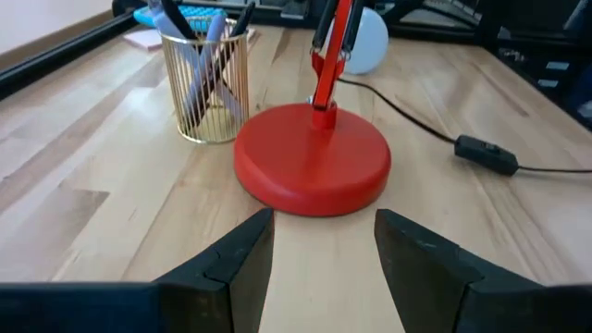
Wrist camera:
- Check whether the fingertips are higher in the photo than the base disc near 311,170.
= no
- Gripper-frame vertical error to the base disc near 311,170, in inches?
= down: 1.2
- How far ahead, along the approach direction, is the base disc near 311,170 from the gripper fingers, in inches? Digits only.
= 5.4
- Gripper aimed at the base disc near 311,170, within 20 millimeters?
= no
